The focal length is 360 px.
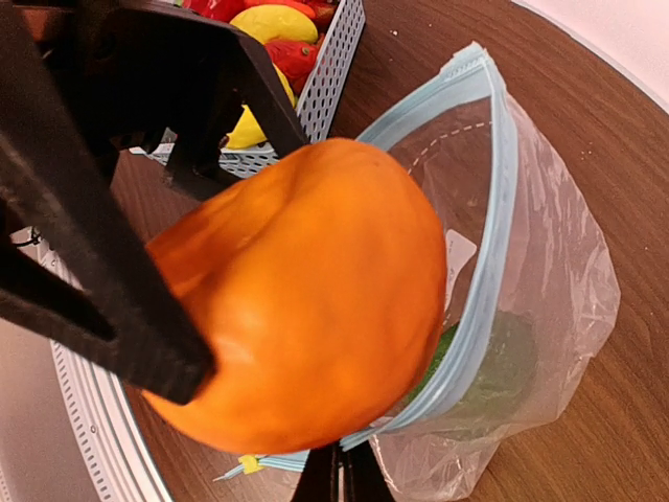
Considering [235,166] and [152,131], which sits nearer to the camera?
[152,131]

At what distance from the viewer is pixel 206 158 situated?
0.127 meters

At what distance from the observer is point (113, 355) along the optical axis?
0.049 m

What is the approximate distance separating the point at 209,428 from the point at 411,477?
25.1cm

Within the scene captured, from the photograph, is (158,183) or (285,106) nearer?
(285,106)

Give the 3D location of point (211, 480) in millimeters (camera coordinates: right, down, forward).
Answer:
(-125, 227, 280)

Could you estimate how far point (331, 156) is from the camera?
7.1 cm

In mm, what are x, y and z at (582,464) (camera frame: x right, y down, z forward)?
(199, 177, 205)

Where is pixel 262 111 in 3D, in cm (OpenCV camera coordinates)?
(-2.5, -4.5, 10.9)

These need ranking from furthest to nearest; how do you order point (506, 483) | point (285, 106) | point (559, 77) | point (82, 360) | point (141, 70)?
point (82, 360) → point (559, 77) → point (506, 483) → point (285, 106) → point (141, 70)

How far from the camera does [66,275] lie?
1.395 feet

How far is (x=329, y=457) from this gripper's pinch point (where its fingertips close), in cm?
2.1

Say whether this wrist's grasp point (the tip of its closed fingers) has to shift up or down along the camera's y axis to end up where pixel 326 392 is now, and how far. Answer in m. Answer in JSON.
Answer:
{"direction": "up", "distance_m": 0.032}

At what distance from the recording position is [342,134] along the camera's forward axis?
0.362 m

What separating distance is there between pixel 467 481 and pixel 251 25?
46.0cm

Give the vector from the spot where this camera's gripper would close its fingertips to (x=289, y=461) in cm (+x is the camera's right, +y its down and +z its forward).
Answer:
(-4.5, 12.8, 17.3)

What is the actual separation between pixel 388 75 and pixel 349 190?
36.8 cm

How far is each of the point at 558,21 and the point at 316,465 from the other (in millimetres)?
537

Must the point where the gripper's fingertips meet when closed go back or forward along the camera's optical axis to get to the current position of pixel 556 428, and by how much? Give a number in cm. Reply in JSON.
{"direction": "forward", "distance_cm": 13.1}

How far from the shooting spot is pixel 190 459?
0.958ft

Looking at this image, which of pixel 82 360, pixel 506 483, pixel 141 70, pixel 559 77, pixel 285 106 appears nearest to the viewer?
pixel 141 70

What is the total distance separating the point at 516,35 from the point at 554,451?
0.454 metres

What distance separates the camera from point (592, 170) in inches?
10.97

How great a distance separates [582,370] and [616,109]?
0.924 feet

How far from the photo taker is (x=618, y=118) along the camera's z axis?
28.5cm

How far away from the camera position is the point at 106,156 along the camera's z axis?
96mm

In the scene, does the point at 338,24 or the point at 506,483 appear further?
the point at 338,24
